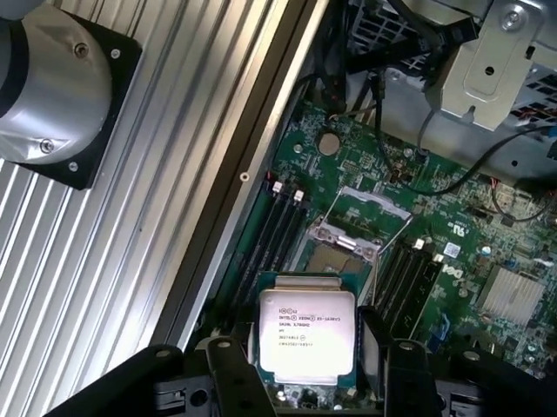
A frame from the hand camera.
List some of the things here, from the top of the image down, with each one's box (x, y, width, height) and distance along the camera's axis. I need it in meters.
1. black cable: [387, 0, 55, 52]; 0.220 m
2. metal bracket: [426, 0, 118, 130]; 0.228 m
3. green motherboard: [213, 102, 344, 276]; 0.317 m
4. metal bracket: [309, 186, 104, 76]; 0.312 m
5. black RAM slot: [228, 195, 58, 124]; 0.321 m
6. black RAM slot: [243, 199, 53, 106]; 0.318 m
7. black RAM slot: [269, 205, 37, 66]; 0.318 m
8. black RAM slot: [374, 241, 37, 75]; 0.318 m
9. black RAM slot: [382, 248, 49, 80]; 0.313 m
10. black RAM slot: [392, 261, 50, 78]; 0.307 m
11. silver heatsink: [477, 266, 68, 59]; 0.305 m
12. metal CPU socket: [259, 285, 97, 101]; 0.138 m

